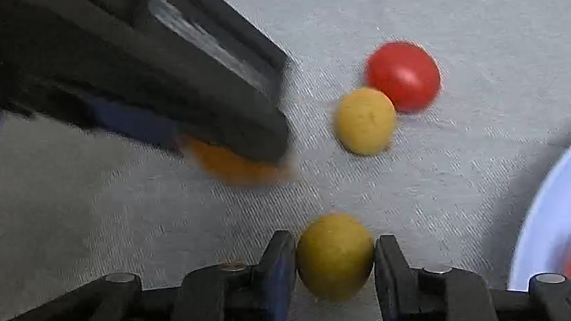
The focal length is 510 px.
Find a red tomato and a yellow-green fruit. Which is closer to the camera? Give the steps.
Red tomato: pixel (403, 71), depth ~ 22.1 cm
Yellow-green fruit: pixel (334, 252), depth ~ 13.4 cm
Comparison: 13.4 < 22.1
Closer: yellow-green fruit
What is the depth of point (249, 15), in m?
0.282
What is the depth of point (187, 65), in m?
0.096
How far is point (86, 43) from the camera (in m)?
0.079
